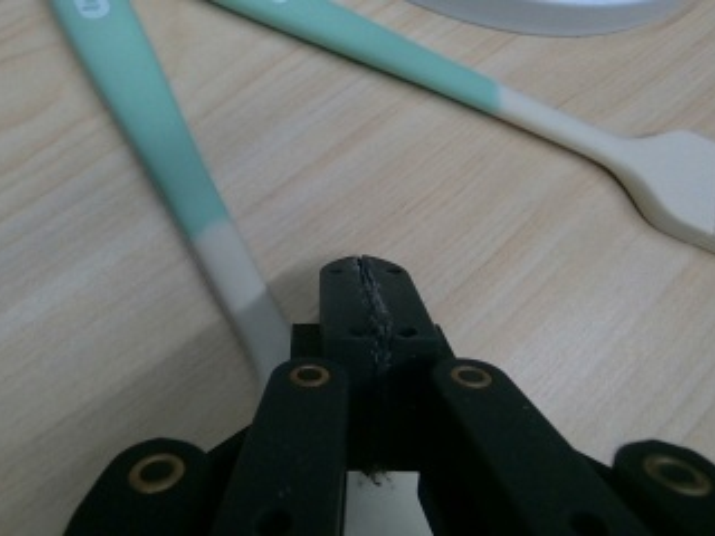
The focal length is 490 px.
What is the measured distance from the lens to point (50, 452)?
0.09 meters

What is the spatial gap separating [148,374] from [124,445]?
15 mm

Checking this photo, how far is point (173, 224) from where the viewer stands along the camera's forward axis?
0.11 metres

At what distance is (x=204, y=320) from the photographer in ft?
0.35

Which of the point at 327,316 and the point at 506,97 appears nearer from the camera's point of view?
the point at 327,316

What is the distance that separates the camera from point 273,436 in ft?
0.19

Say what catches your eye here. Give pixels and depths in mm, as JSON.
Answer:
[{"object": "teal-handled pastry brush", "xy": [626, 157], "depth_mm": 143}, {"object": "teal-handled spatula", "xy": [150, 135], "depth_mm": 112}]

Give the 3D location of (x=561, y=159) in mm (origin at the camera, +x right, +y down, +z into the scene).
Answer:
(58, -31, 145)

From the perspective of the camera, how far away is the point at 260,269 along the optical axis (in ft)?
0.37

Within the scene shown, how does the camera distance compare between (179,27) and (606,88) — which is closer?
(179,27)

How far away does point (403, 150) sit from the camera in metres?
0.13

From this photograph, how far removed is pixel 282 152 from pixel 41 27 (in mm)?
69

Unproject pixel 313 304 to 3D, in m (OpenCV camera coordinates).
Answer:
(-0.010, 0.009, 0.114)

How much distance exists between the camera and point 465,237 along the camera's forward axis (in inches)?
5.10

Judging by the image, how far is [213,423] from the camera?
10.1 centimetres

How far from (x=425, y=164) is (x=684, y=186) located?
0.07 meters

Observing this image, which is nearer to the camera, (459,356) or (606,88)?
(459,356)
